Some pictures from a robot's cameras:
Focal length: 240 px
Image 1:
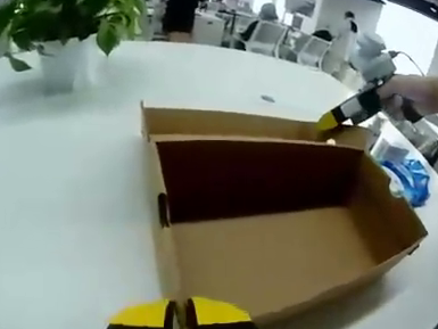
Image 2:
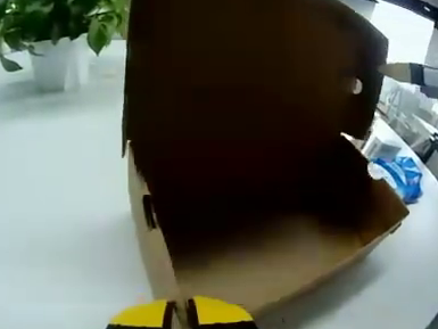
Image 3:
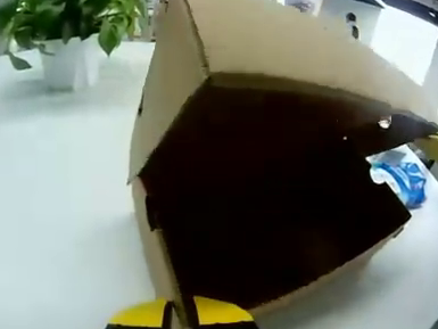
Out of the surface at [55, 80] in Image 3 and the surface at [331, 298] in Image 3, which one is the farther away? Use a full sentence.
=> Of the pair the surface at [55, 80] in Image 3 and the surface at [331, 298] in Image 3, the one farther out is the surface at [55, 80] in Image 3.
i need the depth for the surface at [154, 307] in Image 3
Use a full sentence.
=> The range from the camera to the surface at [154, 307] in Image 3 is 0.090 meters.
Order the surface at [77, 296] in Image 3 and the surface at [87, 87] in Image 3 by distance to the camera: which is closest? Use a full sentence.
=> When the surface at [77, 296] in Image 3 and the surface at [87, 87] in Image 3 are compared by distance to the camera, the closer is the surface at [77, 296] in Image 3.
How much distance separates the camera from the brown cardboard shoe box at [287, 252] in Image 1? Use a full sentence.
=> Looking through the camera, the brown cardboard shoe box at [287, 252] in Image 1 is about 0.244 meters away.
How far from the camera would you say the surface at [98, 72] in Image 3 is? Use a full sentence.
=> Relative to the camera, the surface at [98, 72] in Image 3 sits at a depth of 0.560 meters.
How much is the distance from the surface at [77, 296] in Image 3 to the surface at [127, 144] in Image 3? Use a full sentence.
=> The distance from the surface at [77, 296] in Image 3 to the surface at [127, 144] in Image 3 is 0.228 meters.
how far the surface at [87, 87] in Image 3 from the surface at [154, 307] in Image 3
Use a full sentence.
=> The surface at [87, 87] in Image 3 and the surface at [154, 307] in Image 3 sit about 0.531 meters from each other.
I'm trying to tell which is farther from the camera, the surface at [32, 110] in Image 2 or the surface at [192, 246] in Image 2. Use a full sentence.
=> Between the surface at [32, 110] in Image 2 and the surface at [192, 246] in Image 2, the greater distance from the camera belongs to the surface at [32, 110] in Image 2.
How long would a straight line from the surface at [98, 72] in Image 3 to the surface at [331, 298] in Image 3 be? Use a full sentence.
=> The real-world distance between the surface at [98, 72] in Image 3 and the surface at [331, 298] in Image 3 is approximately 0.691 meters.
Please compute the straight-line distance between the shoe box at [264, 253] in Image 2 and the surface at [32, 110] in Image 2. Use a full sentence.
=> Going straight from the shoe box at [264, 253] in Image 2 to the surface at [32, 110] in Image 2 covers 0.472 meters.
